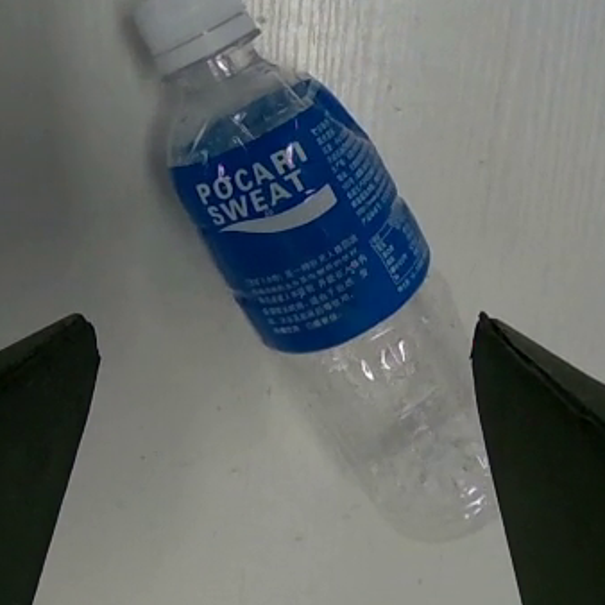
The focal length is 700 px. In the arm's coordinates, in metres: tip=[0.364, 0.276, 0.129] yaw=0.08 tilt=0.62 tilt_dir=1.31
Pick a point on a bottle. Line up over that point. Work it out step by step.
Bottle: pixel (285, 187)
Spot straight below the gripper: (241, 245)
Gap right in the picture ≈ 0.012 m
Gap up in the picture ≈ 0.018 m
Picture right, in the arm's axes = (cos(yaw), sin(yaw)) = (cos(0.08), sin(0.08)) = (0.997, 0.080)
Picture up, in the arm's axes = (-sin(yaw), cos(yaw)) = (-0.080, 0.997)
Move = gap right * picture right + gap up * picture up = 0.012 * (0.997, 0.080) + 0.018 * (-0.080, 0.997) = (0.011, 0.019) m
Goal = tip + move = (0.364, 0.276) + (0.011, 0.019) = (0.375, 0.295) m
Length of the move = sqrt(0.011^2 + 0.019^2) = 0.022 m
Already lined up (within 0.02 m)? 0.022 >= 0.02, so no
